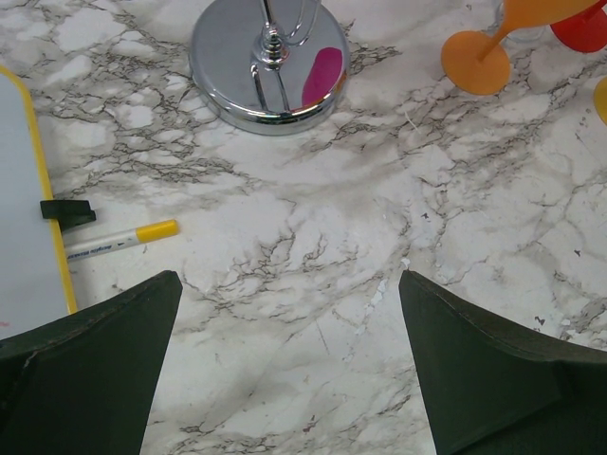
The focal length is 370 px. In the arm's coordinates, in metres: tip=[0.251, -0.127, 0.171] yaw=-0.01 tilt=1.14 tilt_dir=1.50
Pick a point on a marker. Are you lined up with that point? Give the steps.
Marker: at (150, 232)
Spot straight below the gripper: (271, 306)
Gap right in the image ≈ -0.097 m
Gap up in the image ≈ 0.055 m
Image right, in the arm's axes = (cos(yaw), sin(yaw)) = (cos(-0.01), sin(-0.01)) = (1.000, -0.010)
Image up, in the arm's axes = (-sin(yaw), cos(yaw)) = (0.010, 1.000)
Move = gap right × image right + gap up × image up = -0.097 × (1.000, -0.010) + 0.055 × (0.010, 1.000) = (-0.096, 0.056) m
Goal = tip + move = (0.251, -0.127) + (-0.096, 0.056) = (0.155, -0.071) m
Length of the move = √((-0.096)² + 0.056²) = 0.111 m
Lined up (within 0.02 m)? 0.111 ≥ 0.02, so no
